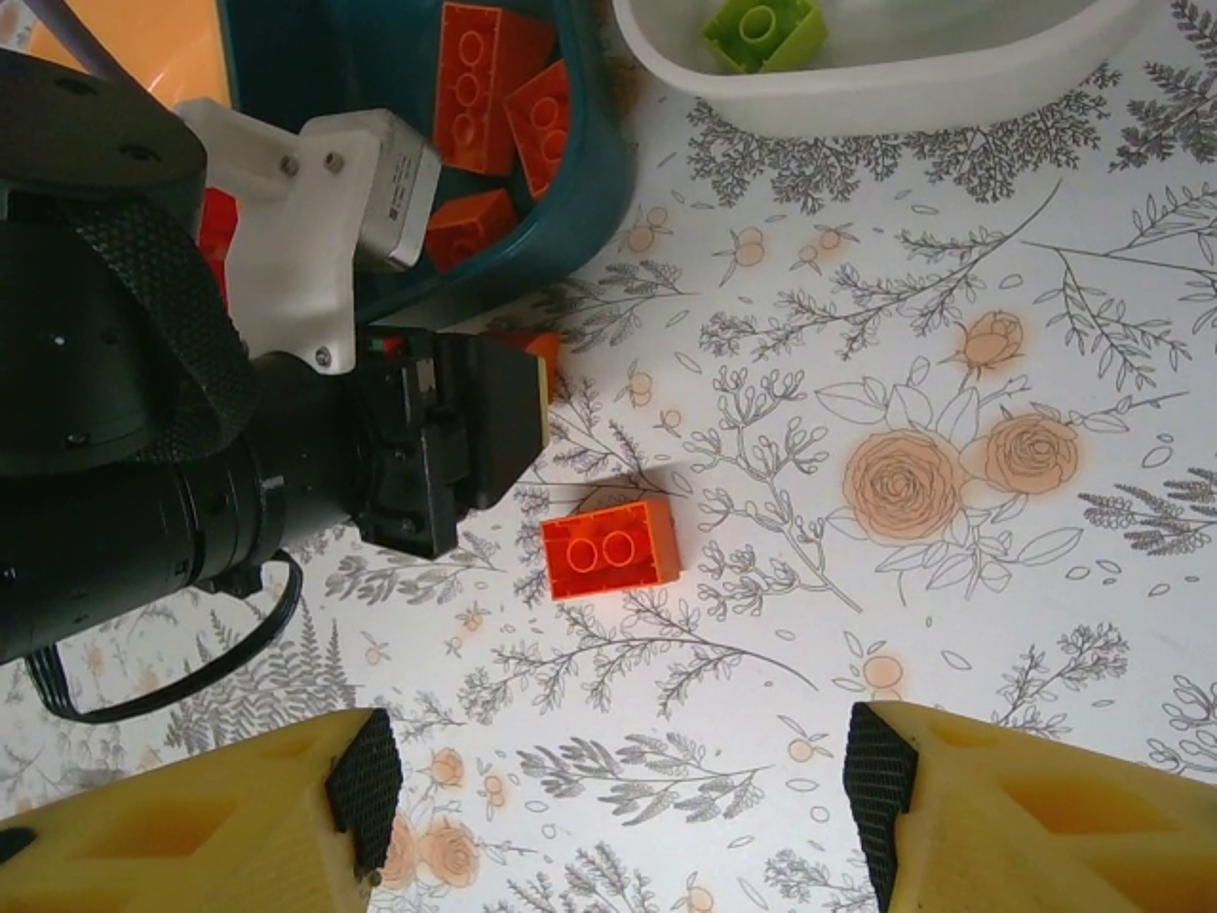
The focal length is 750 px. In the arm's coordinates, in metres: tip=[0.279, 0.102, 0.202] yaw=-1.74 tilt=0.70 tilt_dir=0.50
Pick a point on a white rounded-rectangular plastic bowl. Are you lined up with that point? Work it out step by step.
White rounded-rectangular plastic bowl: at (902, 65)
Spot straight below the gripper: (866, 597)
Gap right in the image ≈ 0.028 m
Gap up in the image ≈ 0.151 m
Image right, in the arm's axes = (cos(yaw), sin(yaw)) = (cos(-1.74), sin(-1.74)) = (-0.168, -0.986)
Image up, in the arm's axes = (-sin(yaw), cos(yaw)) = (0.986, -0.168)
Move = gap right × image right + gap up × image up = 0.028 × (-0.168, -0.986) + 0.151 × (0.986, -0.168) = (0.144, -0.053) m
New position = tip + move = (0.279, 0.102) + (0.144, -0.053) = (0.423, 0.049) m
Distance to move = √(0.144² + (-0.053)²) = 0.153 m
Lined up (within 0.02 m)? 0.153 ≥ 0.02, so no
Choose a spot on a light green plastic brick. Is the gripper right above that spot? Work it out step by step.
Light green plastic brick: at (763, 37)
Spot straight below the gripper: (866, 597)
Gap right in the image ≈ -0.023 m
Gap up in the image ≈ 0.205 m
Image right, in the arm's axes = (cos(yaw), sin(yaw)) = (cos(-1.74), sin(-1.74)) = (-0.168, -0.986)
Image up, in the arm's axes = (-sin(yaw), cos(yaw)) = (0.986, -0.168)
Move = gap right × image right + gap up × image up = -0.023 × (-0.168, -0.986) + 0.205 × (0.986, -0.168) = (0.206, -0.012) m
New position = tip + move = (0.279, 0.102) + (0.206, -0.012) = (0.485, 0.090) m
Distance to move = √(0.206² + (-0.012)²) = 0.206 m
Lined up (within 0.02 m)? 0.206 ≥ 0.02, so no
